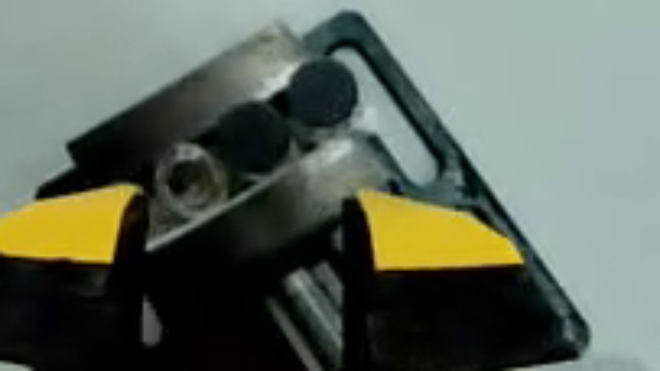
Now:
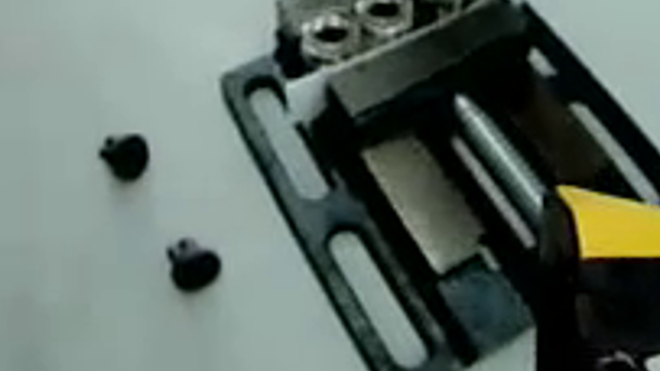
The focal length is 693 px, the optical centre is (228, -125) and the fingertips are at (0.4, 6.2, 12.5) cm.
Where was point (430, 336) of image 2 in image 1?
out of view
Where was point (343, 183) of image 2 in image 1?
[182, 341]
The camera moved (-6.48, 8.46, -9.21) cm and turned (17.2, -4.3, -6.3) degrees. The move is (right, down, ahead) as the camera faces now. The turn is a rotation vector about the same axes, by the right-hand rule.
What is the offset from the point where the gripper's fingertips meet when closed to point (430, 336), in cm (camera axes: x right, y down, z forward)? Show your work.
In image 1: out of view, so can't triangulate
Depth by eye: about 18.4 cm
Right of the camera: about 6.6 cm
Down from the camera: about 15.2 cm
From the fingertips = (right, down, depth) - fingertips = (6.6, 15.2, 18.4) - (0.4, 6.2, 12.5) = (6.2, 9.0, 5.9) cm
Would closing now pinch that exact spot? no
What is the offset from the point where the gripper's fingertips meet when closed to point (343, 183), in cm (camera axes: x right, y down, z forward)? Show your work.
In image 1: (182, 341)
Lens distortion: too large to triangulate
Depth by eye: about 23.6 cm
Right of the camera: about 4.2 cm
Down from the camera: about 11.4 cm
From the fingertips = (right, down, depth) - fingertips = (4.2, 11.4, 23.6) - (0.4, 6.2, 12.5) = (3.8, 5.2, 11.1) cm
Would closing now pinch that exact spot? no
